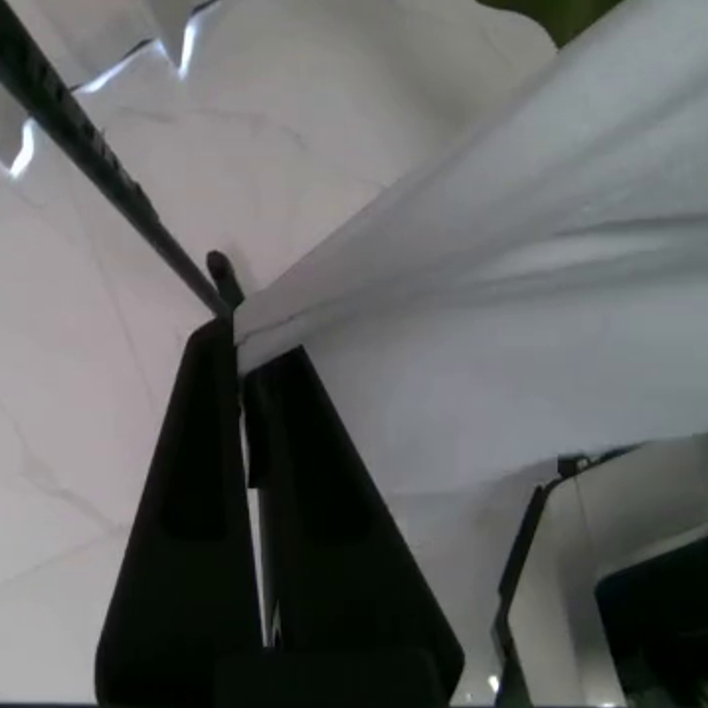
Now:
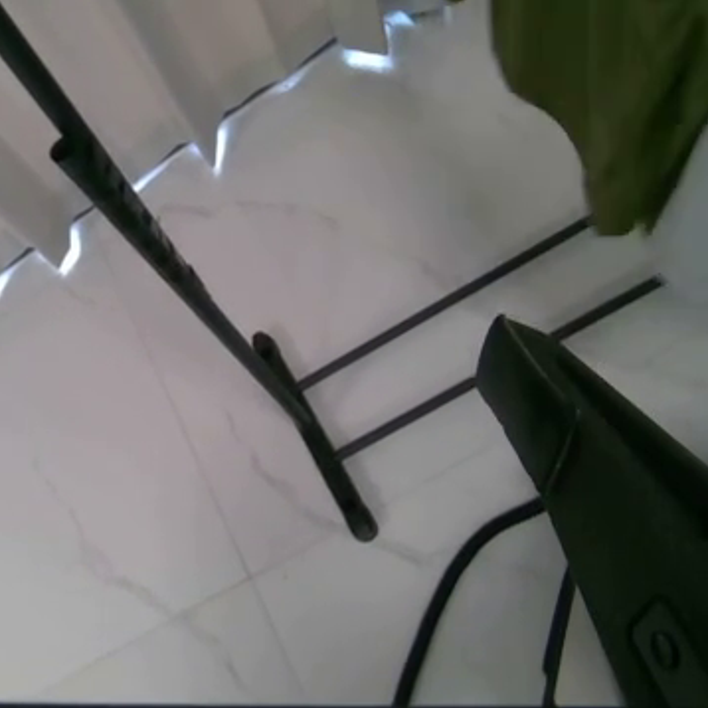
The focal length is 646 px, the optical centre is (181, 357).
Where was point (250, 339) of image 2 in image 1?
[201, 257]
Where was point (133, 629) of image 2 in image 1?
[72, 538]
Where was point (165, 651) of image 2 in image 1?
[102, 559]
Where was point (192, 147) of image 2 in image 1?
[157, 44]
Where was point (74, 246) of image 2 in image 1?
[26, 145]
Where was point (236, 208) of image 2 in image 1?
[198, 116]
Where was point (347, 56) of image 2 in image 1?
out of view
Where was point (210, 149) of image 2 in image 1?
[176, 48]
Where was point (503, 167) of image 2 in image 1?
[476, 91]
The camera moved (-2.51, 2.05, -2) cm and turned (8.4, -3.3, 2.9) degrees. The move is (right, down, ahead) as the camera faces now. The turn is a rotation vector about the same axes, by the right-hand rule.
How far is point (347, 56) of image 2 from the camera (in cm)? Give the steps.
Same point in image 1: out of view, so can't triangulate
Depth ≈ 141.2 cm
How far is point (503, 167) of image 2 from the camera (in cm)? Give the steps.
Same point in image 1: (476, 91)
Lens distortion: small
With the camera's turn undone = (476, 91) rotated by (-8.4, 3.3, -2.9) degrees = (495, 176)
Disparity in y = 176 − 167 = 9 px, too small to triangulate
Depth ≈ 116.2 cm
